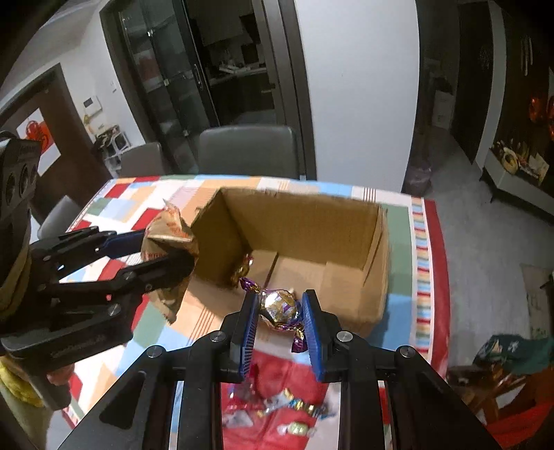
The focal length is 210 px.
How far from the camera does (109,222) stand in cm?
60.1

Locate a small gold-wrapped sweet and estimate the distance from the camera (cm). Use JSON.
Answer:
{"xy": [242, 267], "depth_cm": 38.0}

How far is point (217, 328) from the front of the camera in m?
0.322

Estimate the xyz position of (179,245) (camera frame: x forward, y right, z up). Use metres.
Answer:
(0.126, -0.064, -0.005)

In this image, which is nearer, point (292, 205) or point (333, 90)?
point (292, 205)

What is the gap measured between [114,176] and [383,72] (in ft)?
8.543

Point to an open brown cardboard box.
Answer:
(376, 270)

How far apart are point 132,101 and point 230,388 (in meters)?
2.152

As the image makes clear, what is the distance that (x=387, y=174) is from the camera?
3.968 ft

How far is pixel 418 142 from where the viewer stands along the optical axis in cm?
137.0

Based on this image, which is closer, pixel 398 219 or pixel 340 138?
pixel 398 219

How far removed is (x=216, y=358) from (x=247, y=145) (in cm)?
62.9

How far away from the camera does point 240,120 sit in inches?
113.39

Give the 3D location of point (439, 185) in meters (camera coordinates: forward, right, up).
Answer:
(1.459, 1.402, 0.465)

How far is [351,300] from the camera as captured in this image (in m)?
0.311

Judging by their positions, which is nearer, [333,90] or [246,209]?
[246,209]

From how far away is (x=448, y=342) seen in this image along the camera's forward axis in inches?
8.96

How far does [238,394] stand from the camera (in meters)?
0.229
